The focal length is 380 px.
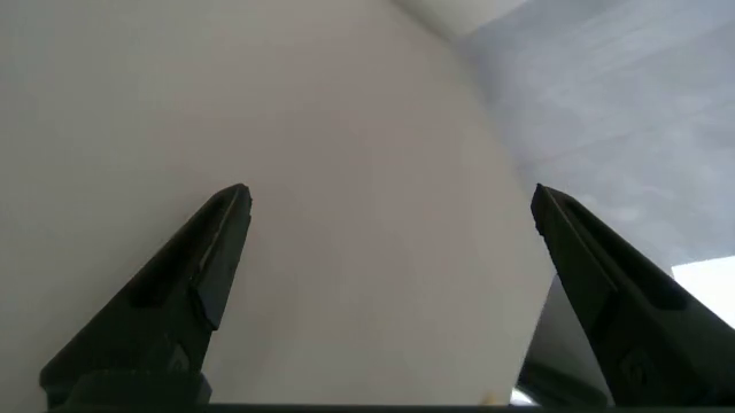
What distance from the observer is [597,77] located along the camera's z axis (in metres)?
0.558

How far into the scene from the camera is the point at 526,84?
0.610 meters

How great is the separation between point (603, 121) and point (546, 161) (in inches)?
3.97

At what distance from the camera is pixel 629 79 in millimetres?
544

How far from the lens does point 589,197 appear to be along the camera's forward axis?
24.34 inches

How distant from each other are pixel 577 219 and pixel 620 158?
58.7 centimetres

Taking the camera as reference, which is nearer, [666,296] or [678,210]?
[666,296]

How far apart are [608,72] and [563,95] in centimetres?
6.5

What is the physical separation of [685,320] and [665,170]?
2.057 feet

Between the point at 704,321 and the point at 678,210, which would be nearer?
the point at 704,321

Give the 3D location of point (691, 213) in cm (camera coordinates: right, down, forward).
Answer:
(48.9, 1.3, 55.7)

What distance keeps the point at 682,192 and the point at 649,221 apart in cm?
6.1

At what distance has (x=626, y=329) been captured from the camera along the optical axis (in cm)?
8.0

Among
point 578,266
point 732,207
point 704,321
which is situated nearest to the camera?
point 704,321

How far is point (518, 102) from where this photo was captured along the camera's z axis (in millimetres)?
621

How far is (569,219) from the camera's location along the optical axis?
0.340 feet

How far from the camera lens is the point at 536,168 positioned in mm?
641

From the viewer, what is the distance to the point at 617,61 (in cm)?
54.4

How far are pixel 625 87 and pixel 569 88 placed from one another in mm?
74

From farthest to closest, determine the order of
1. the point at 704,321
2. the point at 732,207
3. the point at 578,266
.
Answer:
the point at 732,207 → the point at 578,266 → the point at 704,321

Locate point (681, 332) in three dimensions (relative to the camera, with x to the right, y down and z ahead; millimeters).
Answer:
(60, 24, 70)

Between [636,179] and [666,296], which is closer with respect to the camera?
[666,296]

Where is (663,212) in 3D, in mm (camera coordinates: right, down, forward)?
(457, 11, 571)
